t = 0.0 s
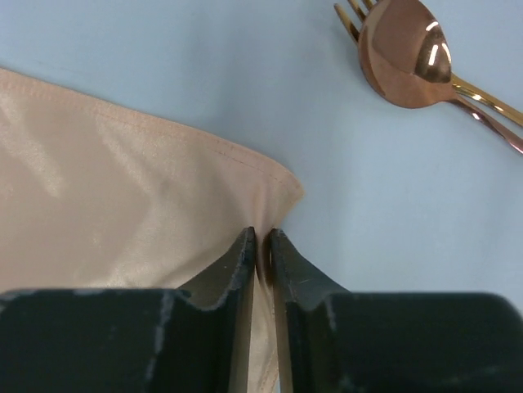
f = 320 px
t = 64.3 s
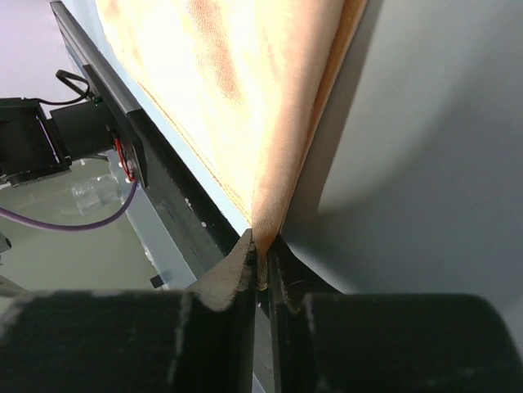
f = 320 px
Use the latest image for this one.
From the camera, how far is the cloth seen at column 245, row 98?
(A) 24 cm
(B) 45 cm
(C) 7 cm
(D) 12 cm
D
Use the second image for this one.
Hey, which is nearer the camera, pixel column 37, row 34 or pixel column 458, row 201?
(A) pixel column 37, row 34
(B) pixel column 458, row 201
B
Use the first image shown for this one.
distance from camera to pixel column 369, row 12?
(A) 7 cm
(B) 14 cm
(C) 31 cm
B
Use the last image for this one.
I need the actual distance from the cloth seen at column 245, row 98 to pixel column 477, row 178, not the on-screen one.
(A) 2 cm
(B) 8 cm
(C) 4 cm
B
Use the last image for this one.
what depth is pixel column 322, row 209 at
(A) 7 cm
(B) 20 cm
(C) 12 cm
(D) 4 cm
C
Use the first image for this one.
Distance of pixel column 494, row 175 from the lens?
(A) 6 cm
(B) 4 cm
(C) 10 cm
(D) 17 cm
D
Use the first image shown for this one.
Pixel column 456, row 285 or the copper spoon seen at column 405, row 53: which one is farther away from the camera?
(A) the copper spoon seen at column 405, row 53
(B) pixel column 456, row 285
B
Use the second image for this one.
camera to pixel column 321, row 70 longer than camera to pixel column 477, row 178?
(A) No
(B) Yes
B
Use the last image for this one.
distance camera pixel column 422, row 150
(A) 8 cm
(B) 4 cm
A
